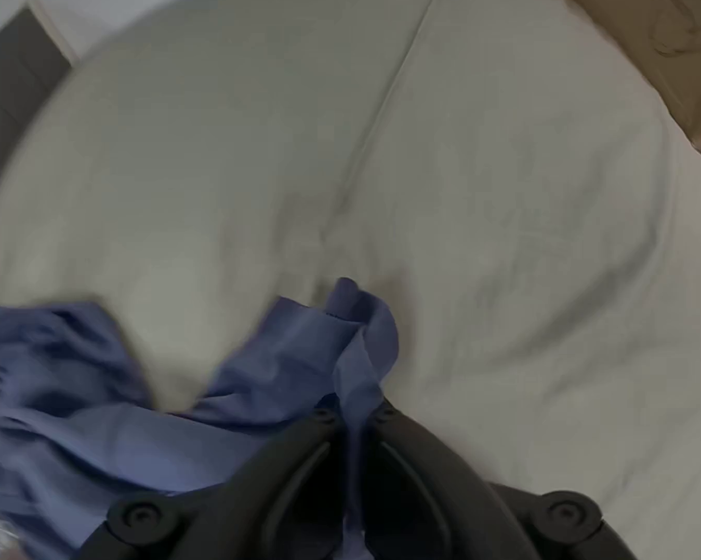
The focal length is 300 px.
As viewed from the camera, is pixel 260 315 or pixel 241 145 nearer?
pixel 260 315

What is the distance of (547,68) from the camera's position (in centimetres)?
20.3

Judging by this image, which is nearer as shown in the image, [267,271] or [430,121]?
[267,271]

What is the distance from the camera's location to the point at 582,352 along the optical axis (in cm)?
12.8

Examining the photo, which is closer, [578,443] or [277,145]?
[578,443]

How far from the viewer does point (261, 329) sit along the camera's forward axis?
148mm

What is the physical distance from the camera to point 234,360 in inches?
5.65

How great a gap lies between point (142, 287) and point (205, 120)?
0.151 m

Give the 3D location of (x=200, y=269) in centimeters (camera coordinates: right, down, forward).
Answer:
(-9.2, -0.6, 16.6)

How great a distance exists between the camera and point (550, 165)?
0.164m

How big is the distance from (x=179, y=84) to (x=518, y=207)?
35.4 cm

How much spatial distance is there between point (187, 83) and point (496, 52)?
325 mm

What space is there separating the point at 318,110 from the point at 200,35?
32.4 centimetres

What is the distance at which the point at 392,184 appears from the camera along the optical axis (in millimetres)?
169

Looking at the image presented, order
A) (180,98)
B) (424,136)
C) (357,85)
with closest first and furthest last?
(424,136) → (357,85) → (180,98)

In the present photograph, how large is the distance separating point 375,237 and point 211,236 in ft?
0.338

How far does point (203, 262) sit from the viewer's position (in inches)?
6.60

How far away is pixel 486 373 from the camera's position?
0.132m

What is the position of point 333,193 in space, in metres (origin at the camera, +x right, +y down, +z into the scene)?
(-0.010, -0.052, 0.171)

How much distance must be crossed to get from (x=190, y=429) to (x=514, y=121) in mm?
293

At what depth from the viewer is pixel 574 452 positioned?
0.366ft

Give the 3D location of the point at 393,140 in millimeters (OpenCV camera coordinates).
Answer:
(28, -92, 180)

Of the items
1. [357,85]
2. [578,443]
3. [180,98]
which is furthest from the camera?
[180,98]
